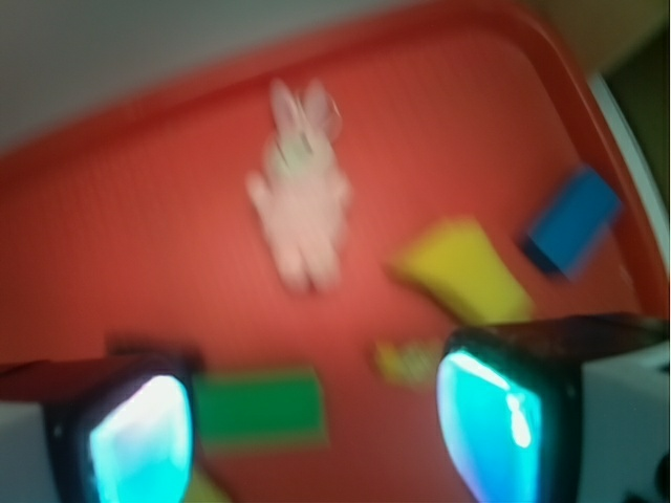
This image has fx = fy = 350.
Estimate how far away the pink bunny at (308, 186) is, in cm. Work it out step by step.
Physical span: about 4.9 cm
Endpoints: (247, 186), (349, 186)
Span in the image = 349 - 247 = 102 px
Distance = focal length * physical span / span in the image = 350 * 4.9 / 102 = 16.8 cm
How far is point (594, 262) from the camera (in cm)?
19.5
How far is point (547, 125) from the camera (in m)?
0.205
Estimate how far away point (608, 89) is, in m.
0.219
